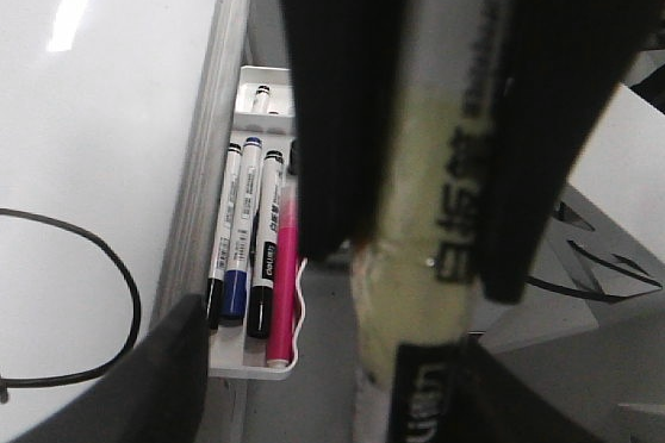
By how much, and which way, is the marker at <447, 147> off to the side of the gripper? Roughly is fine. Answer: 18 mm right
In this wrist-cam shot, should you move up or down to point straight at the marker at <447, 147>? Answer: up
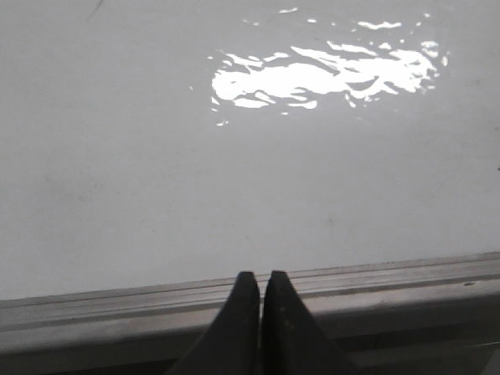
By how much, and which way, is the whiteboard at <144, 167> off to the side of the gripper? Roughly is fine. Answer: 46 mm left
In this wrist-cam shot, should you move up or down to point straight at the whiteboard at <144, 167>? Answer: up
